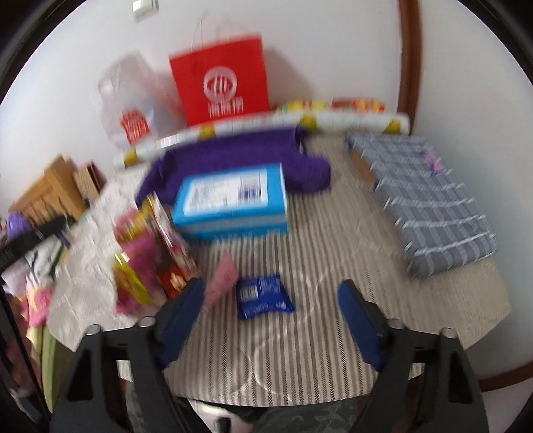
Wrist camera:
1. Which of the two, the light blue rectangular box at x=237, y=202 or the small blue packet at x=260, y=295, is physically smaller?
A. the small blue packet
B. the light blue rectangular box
A. the small blue packet
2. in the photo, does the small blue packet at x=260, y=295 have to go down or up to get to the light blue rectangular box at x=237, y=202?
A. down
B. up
B. up
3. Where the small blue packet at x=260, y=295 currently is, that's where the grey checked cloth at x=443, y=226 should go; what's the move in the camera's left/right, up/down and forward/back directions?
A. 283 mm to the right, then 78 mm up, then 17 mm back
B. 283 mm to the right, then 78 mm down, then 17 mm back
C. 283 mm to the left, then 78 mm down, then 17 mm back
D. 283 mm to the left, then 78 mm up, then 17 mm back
C. 283 mm to the left, then 78 mm down, then 17 mm back
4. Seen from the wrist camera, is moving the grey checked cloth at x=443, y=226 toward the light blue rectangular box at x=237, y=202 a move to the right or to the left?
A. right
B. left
B. left
